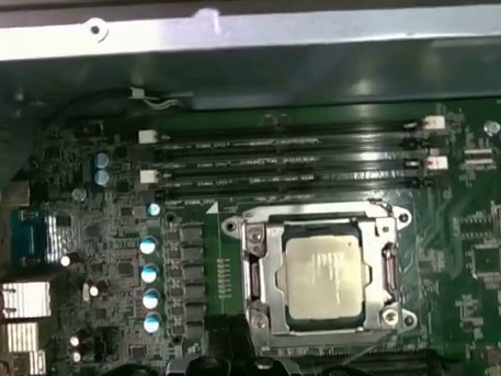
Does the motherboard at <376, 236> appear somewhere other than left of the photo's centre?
yes
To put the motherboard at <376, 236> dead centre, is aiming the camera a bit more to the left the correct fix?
no
